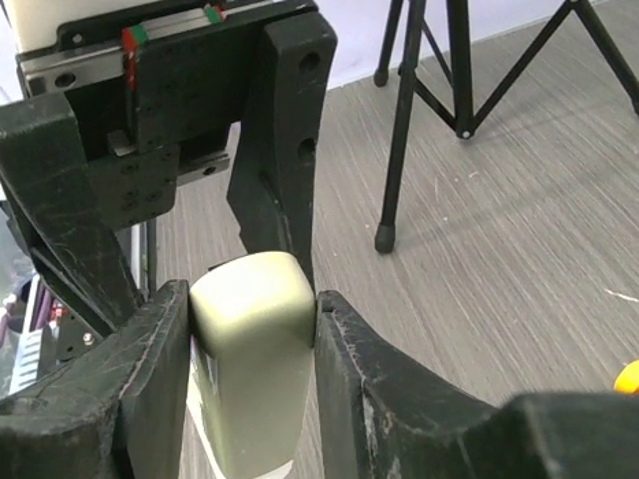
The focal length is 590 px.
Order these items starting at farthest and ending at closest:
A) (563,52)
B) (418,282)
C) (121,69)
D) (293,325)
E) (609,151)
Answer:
(563,52), (609,151), (418,282), (121,69), (293,325)

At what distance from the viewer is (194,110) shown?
0.622 feet

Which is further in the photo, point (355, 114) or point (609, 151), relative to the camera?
point (355, 114)

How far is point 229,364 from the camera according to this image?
0.407 feet

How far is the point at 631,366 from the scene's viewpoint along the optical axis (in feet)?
1.313

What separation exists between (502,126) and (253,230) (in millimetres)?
483

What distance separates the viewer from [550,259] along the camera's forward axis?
508 mm

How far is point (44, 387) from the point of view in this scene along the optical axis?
0.259 feet

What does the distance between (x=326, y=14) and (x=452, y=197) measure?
336mm

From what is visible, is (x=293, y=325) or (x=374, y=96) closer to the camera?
(x=293, y=325)

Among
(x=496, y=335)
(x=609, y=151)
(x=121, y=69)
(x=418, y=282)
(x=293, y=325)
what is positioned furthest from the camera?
(x=609, y=151)

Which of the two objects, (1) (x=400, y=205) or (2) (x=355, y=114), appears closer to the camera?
(1) (x=400, y=205)

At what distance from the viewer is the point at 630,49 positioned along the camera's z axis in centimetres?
69.7

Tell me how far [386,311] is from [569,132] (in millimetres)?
283

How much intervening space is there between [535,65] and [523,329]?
0.386 metres

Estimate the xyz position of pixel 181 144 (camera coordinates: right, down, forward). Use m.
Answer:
(-0.053, -0.036, 0.222)

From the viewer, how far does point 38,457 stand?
0.150ft

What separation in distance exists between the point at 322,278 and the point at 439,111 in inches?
8.07

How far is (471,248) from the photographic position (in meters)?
0.534

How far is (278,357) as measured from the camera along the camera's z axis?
0.128 meters

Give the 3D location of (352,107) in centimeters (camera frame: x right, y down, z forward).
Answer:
(3.9, -16.4, 74.0)

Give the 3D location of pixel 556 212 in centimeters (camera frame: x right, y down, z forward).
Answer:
(20.8, -2.4, 54.3)
